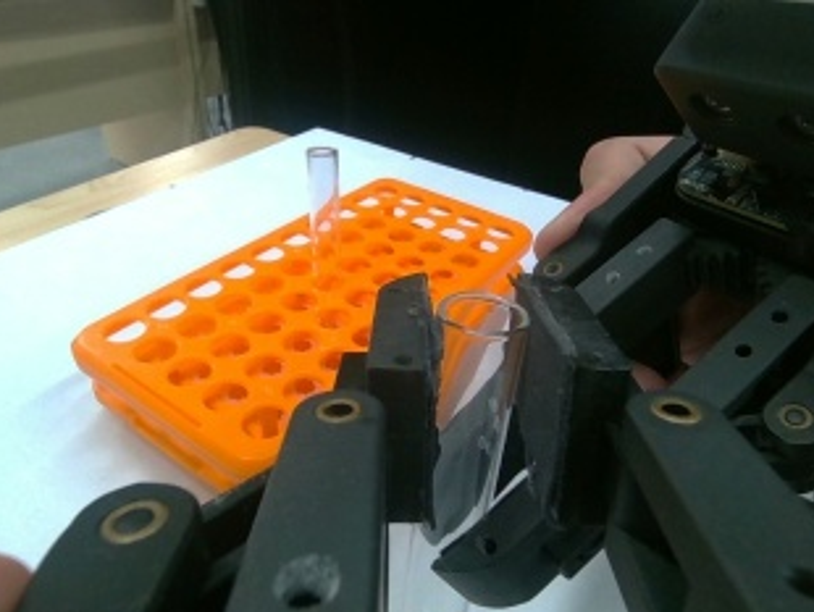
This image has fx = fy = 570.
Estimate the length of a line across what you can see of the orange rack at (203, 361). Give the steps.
Actual size ≈ 24.4 cm
Edges: (130, 421), (507, 219)
Size in pixels = √((507 − 130)² + (421 − 219)²) = 428 px
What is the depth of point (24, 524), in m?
0.23
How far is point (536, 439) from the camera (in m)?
0.09
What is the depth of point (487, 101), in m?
1.16
